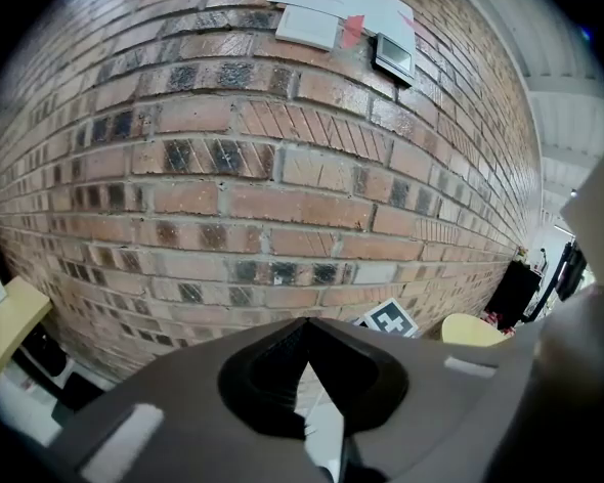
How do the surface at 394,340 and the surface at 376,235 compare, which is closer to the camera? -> The surface at 394,340.
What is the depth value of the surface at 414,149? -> 0.234 m.
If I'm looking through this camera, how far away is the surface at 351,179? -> 0.236 m.
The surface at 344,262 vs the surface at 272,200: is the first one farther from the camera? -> Yes.
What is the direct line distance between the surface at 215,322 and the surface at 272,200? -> 0.290 m.
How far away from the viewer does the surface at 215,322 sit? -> 0.290 m.
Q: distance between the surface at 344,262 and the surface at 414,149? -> 0.263 m.
